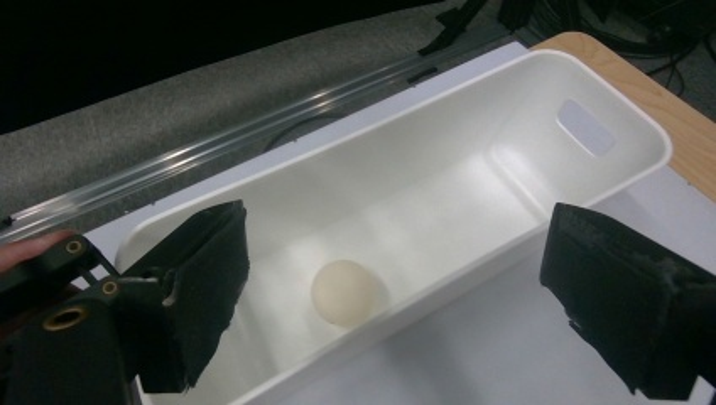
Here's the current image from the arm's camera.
depth at the smooth cream-white ball at (343,289) - 255 mm
width of the smooth cream-white ball at (343,289) in scene - 44 mm
